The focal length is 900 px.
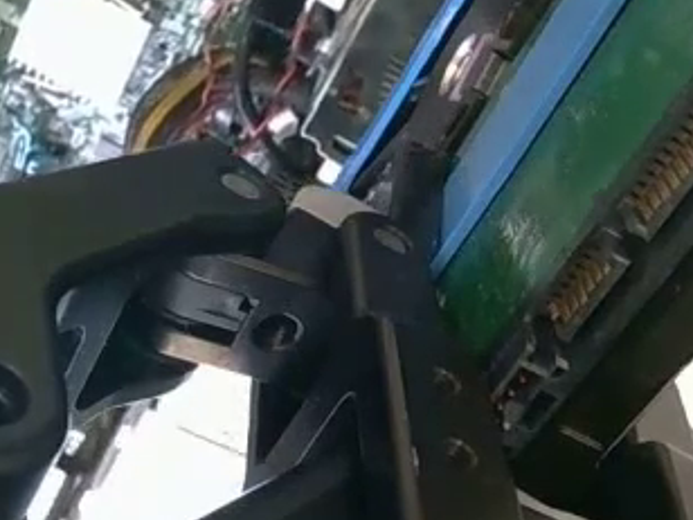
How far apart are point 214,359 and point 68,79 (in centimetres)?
30.3

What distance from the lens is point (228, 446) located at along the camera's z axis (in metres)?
0.290

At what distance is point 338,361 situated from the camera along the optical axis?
0.099m

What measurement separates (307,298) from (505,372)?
2.5 centimetres

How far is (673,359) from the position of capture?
0.333 ft

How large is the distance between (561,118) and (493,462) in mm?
52

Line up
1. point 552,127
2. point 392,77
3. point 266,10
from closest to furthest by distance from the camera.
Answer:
1. point 552,127
2. point 392,77
3. point 266,10

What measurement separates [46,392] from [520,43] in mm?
103

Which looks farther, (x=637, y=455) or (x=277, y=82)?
(x=277, y=82)

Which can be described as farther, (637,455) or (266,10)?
(266,10)

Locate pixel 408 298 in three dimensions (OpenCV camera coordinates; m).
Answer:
(0.007, 0.004, 0.103)

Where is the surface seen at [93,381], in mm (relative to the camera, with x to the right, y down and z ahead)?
(-28, 14, 102)

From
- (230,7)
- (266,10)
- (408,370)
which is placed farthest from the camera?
(230,7)

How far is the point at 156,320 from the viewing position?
0.345ft

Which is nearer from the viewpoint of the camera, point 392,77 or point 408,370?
point 408,370

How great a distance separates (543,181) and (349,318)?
0.033 metres

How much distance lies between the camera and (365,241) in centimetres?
11.1

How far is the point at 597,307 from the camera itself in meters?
0.101

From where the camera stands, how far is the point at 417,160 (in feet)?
0.494

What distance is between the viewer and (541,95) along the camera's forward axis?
0.120 metres

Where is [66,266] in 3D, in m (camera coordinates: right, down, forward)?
(-0.026, 0.001, 0.086)

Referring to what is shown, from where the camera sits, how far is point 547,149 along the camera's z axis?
0.116 metres

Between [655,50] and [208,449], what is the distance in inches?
8.77
